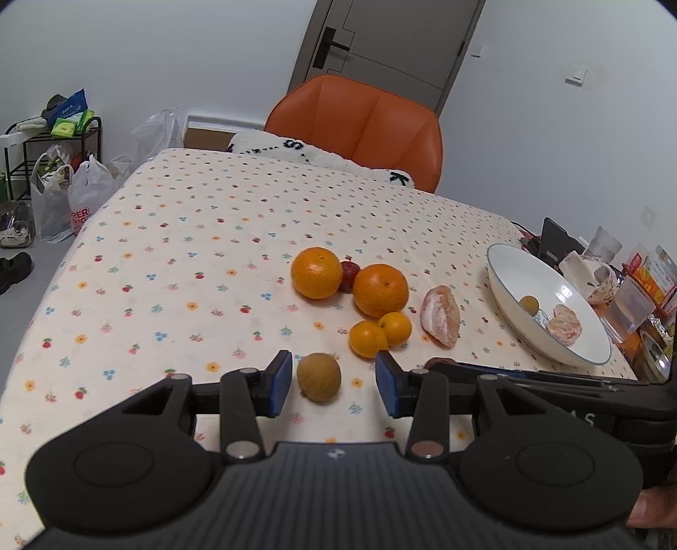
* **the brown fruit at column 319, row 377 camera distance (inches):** 6.4
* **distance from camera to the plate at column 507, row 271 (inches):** 14.4
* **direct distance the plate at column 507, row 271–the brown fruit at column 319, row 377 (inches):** 12.4
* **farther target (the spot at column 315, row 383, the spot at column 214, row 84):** spot at column 214, row 84
